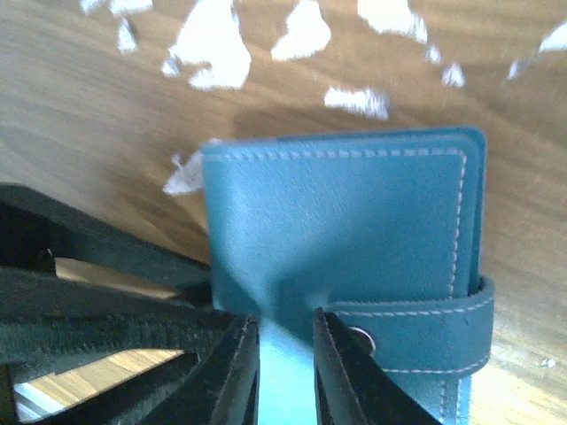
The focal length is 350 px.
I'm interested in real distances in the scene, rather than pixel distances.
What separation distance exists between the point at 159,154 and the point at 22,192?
0.144 feet

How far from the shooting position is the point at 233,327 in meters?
0.083

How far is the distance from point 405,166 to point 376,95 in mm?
29

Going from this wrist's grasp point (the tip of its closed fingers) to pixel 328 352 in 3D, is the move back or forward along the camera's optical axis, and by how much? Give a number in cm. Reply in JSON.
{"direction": "back", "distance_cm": 1.9}

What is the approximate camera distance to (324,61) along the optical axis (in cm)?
10.2

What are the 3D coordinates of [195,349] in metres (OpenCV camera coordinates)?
(-0.024, 0.036, 0.093)

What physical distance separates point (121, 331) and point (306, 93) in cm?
8.2

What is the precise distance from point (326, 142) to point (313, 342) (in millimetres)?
57

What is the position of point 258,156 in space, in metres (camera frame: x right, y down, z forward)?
(-0.007, -0.015, 0.090)

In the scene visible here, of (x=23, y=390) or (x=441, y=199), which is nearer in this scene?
(x=441, y=199)

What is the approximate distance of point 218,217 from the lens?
0.099m

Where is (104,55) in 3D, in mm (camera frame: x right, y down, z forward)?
(-65, -58, 125)

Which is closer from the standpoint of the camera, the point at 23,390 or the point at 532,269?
the point at 532,269

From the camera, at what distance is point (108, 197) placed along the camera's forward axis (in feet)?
0.459

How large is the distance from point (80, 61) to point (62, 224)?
6.6 centimetres

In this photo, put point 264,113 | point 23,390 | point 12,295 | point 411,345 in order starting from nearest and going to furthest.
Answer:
point 12,295 → point 411,345 → point 264,113 → point 23,390

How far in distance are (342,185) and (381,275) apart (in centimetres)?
2.5

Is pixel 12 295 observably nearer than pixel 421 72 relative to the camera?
Yes

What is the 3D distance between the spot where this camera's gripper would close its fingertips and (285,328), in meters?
0.006

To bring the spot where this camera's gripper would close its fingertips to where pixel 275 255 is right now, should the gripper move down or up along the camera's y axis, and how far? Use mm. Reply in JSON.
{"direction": "up", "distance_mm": 21}

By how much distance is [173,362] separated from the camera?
0.099m

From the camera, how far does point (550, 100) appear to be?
0.284 feet

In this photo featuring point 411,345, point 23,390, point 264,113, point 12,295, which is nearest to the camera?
point 12,295

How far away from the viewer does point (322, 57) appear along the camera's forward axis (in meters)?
0.102

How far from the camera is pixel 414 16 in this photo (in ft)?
0.301

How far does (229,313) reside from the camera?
0.337 feet

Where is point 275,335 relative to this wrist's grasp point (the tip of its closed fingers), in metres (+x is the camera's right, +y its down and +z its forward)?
(-0.003, 0.003, 0.008)
